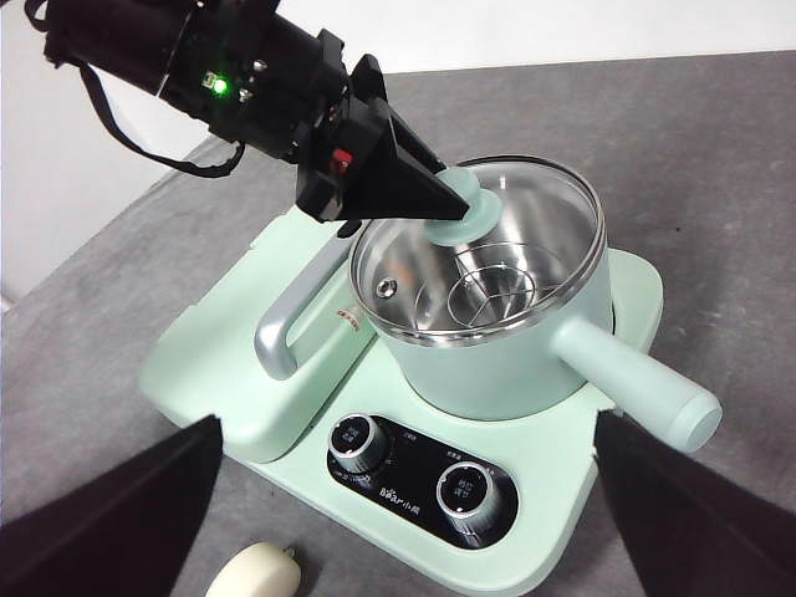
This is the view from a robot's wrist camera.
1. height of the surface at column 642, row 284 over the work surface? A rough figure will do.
It's 0.05 metres up.
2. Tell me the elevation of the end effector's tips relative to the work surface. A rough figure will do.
The drop is 0.26 metres.
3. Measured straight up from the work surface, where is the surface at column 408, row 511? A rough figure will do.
It's 0.06 metres up.
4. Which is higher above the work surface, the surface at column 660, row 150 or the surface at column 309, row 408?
The surface at column 309, row 408 is higher.
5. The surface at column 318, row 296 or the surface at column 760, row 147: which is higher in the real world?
It's the surface at column 318, row 296.
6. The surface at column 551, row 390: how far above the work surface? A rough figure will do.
It's 0.07 metres up.
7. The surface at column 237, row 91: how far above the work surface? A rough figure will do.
Its height is 0.28 metres.
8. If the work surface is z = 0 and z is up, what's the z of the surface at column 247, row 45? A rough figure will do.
Its height is 0.29 metres.
